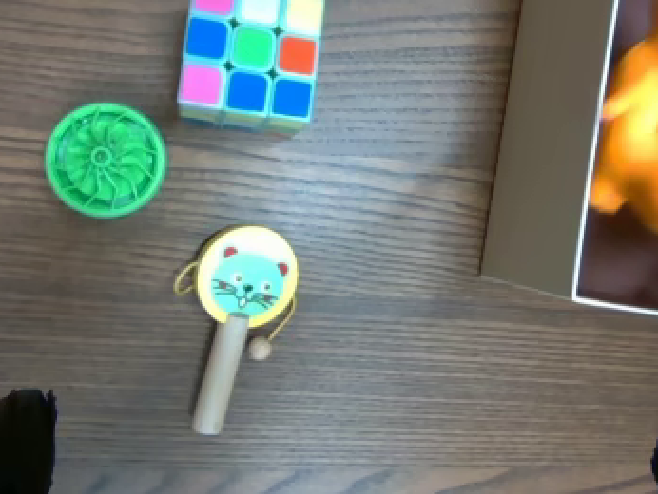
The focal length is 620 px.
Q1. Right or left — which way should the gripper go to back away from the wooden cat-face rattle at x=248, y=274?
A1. right

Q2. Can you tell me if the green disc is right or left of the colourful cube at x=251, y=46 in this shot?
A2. left

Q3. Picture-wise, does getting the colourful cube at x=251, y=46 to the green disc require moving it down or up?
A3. down

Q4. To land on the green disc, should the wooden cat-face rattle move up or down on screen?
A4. up

